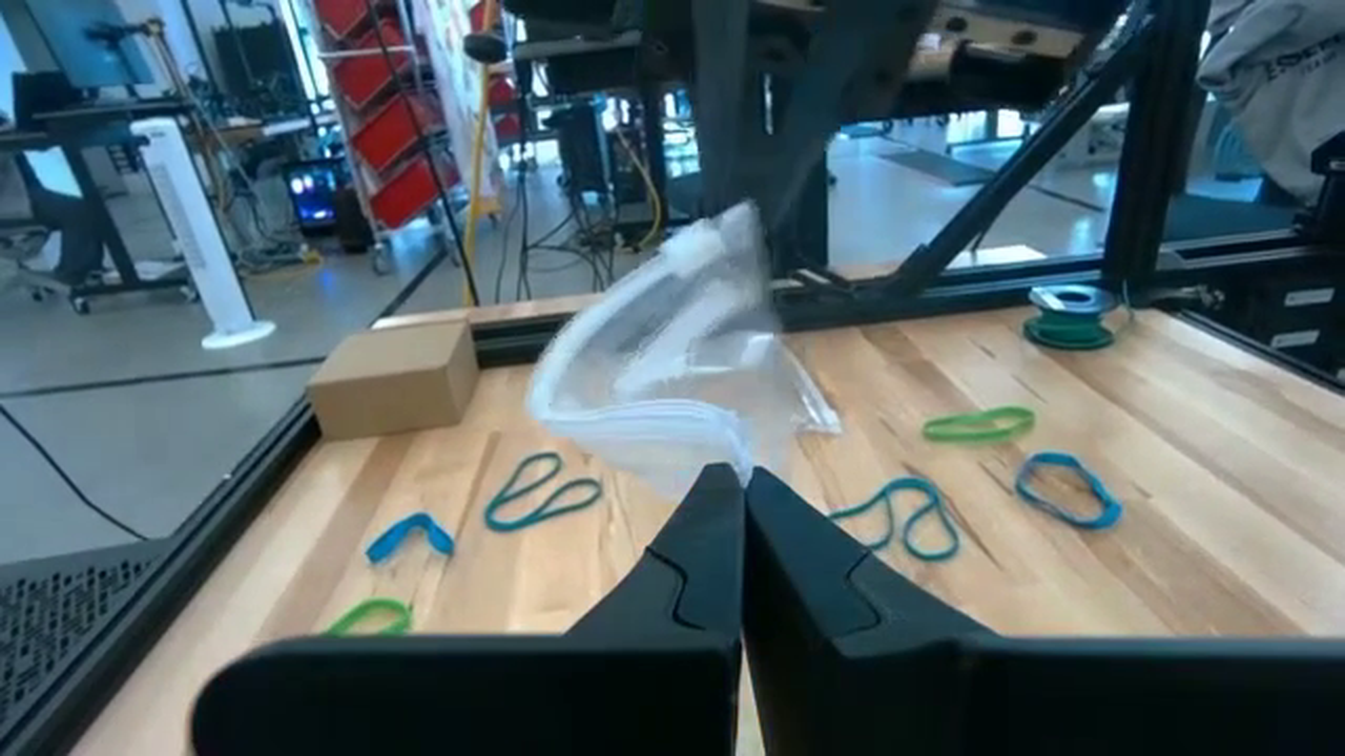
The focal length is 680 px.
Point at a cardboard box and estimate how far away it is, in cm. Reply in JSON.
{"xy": [394, 381], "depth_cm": 51.0}
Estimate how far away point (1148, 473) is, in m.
0.40
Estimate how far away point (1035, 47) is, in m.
0.20
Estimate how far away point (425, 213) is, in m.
3.62
